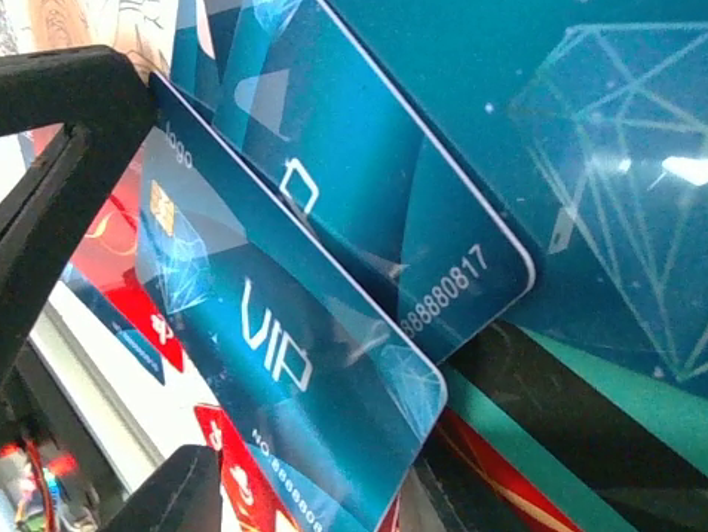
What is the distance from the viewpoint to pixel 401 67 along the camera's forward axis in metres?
0.070

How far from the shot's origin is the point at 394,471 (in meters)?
0.092

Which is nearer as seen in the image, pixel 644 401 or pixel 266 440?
pixel 644 401

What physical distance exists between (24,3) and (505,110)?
0.148 meters

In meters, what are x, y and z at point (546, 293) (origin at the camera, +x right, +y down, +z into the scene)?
(0.020, 0.003, 0.067)

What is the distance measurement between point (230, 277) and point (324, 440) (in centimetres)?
3.3

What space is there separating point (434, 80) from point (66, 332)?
21.9cm

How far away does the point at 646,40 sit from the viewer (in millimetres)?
52

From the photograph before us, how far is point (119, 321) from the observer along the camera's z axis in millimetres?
173

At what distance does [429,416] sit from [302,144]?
0.040 meters

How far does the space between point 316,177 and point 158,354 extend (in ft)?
0.314

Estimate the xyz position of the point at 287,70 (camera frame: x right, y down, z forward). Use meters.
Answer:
(-0.009, -0.026, 0.084)

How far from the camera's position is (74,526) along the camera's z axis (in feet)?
0.879

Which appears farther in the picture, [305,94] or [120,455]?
[120,455]

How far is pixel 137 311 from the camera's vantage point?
0.523ft

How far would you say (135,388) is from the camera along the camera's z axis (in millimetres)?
196

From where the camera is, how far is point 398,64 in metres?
0.070

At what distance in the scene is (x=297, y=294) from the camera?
0.324ft

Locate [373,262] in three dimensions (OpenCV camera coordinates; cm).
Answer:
(0.2, -0.1, 8.4)

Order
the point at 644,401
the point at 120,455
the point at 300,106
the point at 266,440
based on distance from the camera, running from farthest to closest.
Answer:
the point at 120,455, the point at 266,440, the point at 300,106, the point at 644,401

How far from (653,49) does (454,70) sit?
0.019 m

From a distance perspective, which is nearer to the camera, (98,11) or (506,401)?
(506,401)

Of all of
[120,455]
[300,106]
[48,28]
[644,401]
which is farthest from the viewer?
[120,455]
